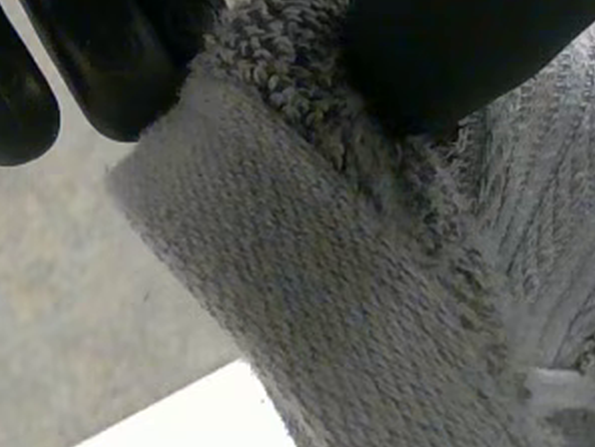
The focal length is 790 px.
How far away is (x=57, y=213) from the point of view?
2.334 ft

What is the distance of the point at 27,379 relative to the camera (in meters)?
0.737

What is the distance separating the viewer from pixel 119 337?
0.759 meters

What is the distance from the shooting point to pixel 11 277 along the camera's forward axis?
2.330 ft

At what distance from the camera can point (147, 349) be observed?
77.1cm

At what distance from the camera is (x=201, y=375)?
796 mm

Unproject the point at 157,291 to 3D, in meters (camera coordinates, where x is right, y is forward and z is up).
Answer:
(-0.136, 0.761, -0.065)

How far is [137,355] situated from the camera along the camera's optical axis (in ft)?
2.524

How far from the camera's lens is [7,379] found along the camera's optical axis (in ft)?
2.395

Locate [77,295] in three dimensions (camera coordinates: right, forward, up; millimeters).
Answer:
(-208, 736, -68)

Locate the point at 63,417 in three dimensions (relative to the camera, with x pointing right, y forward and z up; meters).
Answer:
(-0.226, 0.757, -0.186)

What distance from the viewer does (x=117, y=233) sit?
2.412ft
